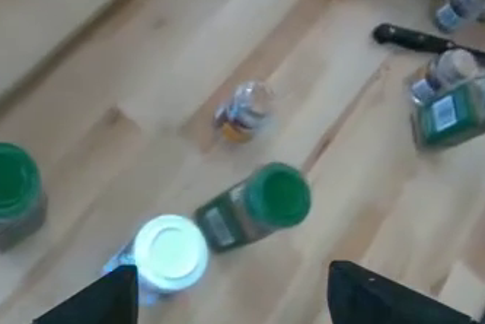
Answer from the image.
Operator: I'm aiming for the green-capped spice jar at column 264, row 205: left or right from here?
Robot: right
Operator: Determine the left-right offset of the white cap at column 171, row 245 from the fingertips. (Unit: millimetres)
Robot: left by 19 mm
Operator: Question for the scene: gripper goes 80 mm ahead in its facing direction — is the white cap at column 171, row 245 still beyond it?
Robot: yes
Operator: Still short of the green-capped spice jar at column 264, row 205 after the jaws advance 80 mm straight ahead?
Robot: yes
